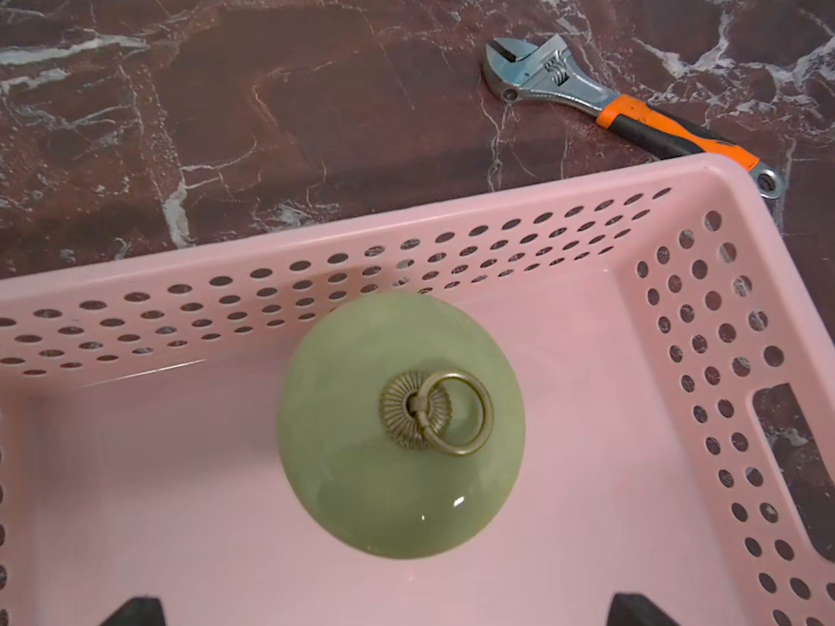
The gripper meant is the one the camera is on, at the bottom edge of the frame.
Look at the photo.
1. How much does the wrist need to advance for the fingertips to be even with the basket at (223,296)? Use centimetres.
The basket at (223,296): 11.1 cm.
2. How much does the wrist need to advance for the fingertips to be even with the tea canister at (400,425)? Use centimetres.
The tea canister at (400,425): 5.2 cm.
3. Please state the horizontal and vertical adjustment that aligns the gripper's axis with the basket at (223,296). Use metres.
Shift 0.063 m left and 0.022 m up.
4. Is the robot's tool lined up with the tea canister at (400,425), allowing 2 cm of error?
Yes.
